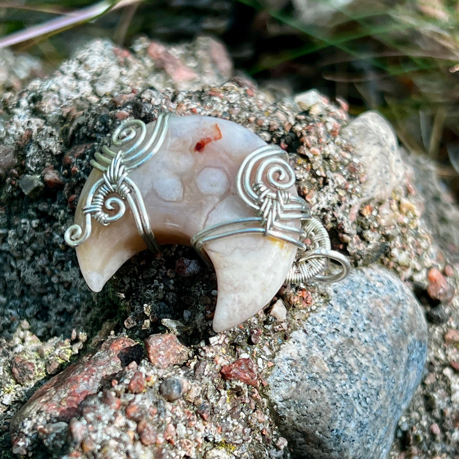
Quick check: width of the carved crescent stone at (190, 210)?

About 3.8 centimeters

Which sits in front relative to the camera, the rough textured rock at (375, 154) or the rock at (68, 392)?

The rock

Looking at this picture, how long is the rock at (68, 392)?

About 2.5 centimeters

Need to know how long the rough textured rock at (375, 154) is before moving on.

About 1.8 centimeters

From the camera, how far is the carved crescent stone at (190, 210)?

About 13.0 centimeters

